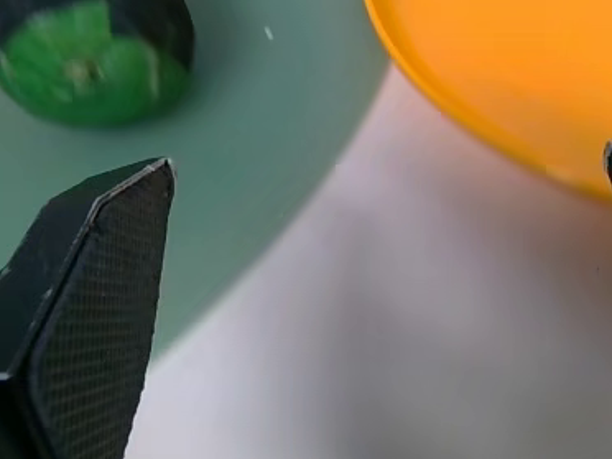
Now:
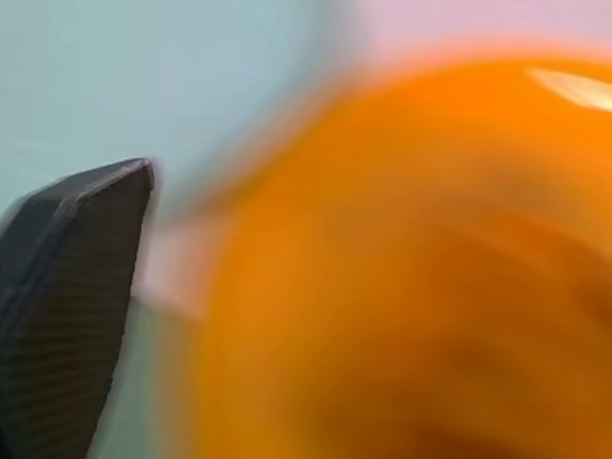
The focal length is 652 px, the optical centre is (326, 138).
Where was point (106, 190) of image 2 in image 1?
on the gripper
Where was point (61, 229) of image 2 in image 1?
on the gripper
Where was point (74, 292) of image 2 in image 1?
on the gripper
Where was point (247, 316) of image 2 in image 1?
out of view
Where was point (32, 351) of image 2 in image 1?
on the gripper
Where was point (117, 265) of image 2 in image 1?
on the gripper
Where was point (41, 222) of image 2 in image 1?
on the gripper
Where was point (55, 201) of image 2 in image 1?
on the gripper
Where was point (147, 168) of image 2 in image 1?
on the gripper
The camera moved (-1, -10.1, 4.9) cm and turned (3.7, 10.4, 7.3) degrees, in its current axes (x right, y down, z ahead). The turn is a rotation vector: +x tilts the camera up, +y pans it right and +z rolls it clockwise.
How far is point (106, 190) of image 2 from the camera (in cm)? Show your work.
Match in image 1: it moves with the camera, so can't triangulate
Depth ≈ 8.2 cm
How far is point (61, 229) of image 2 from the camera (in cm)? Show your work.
Match in image 1: it moves with the camera, so can't triangulate
Depth ≈ 7.0 cm
